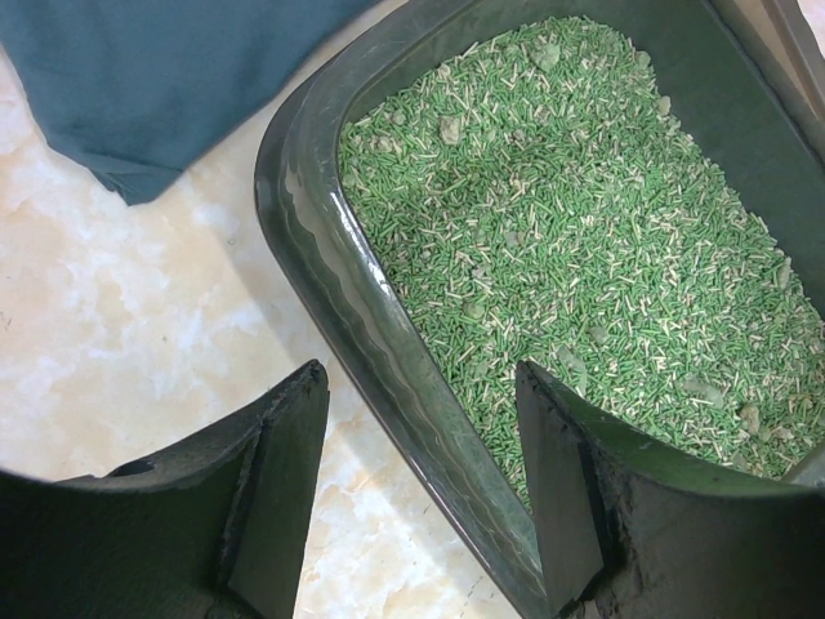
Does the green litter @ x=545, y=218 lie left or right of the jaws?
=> right
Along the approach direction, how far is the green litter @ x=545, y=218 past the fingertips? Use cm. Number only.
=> 13.3
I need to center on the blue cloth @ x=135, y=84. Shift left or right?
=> left
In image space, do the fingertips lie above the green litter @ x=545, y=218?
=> no
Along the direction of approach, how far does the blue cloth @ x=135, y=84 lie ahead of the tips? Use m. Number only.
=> 0.162
